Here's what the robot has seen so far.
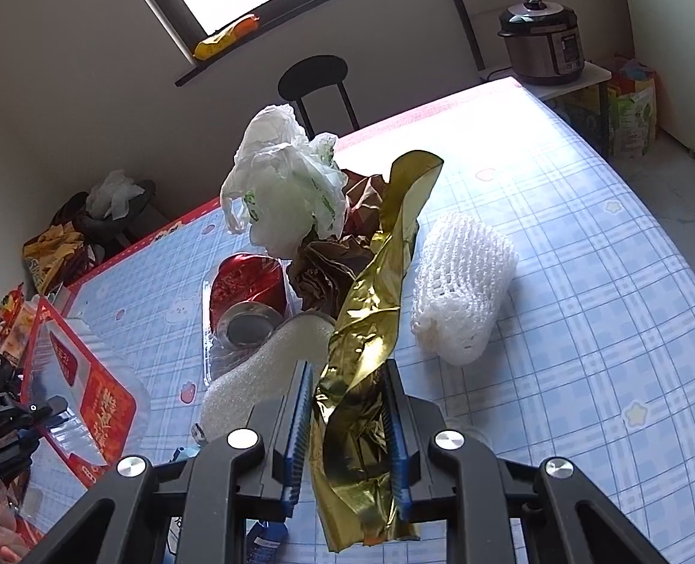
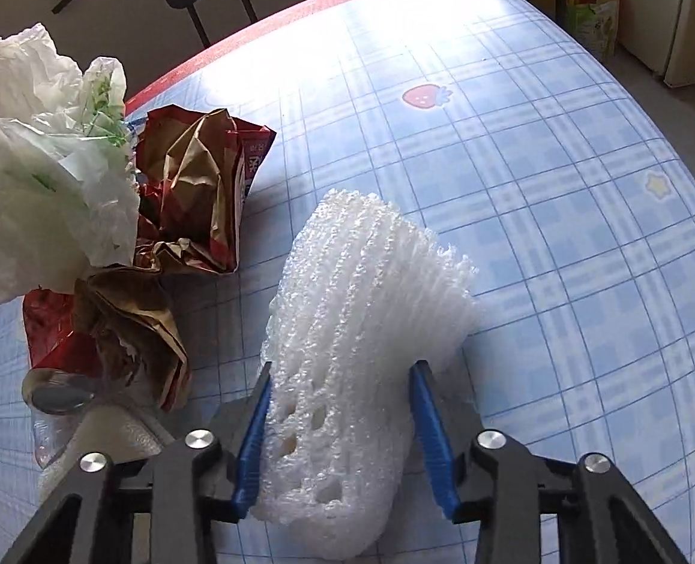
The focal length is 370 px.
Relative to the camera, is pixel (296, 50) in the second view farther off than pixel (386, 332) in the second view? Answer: Yes.
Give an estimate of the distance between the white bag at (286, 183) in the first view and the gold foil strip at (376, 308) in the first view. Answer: The distance of the white bag at (286, 183) in the first view from the gold foil strip at (376, 308) in the first view is about 19.5 centimeters.
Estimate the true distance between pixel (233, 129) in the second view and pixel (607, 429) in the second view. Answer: The direct distance between pixel (233, 129) in the second view and pixel (607, 429) in the second view works out to 22.7 centimeters.
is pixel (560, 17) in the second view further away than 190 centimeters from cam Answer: No.
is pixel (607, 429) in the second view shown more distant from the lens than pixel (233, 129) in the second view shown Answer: No.
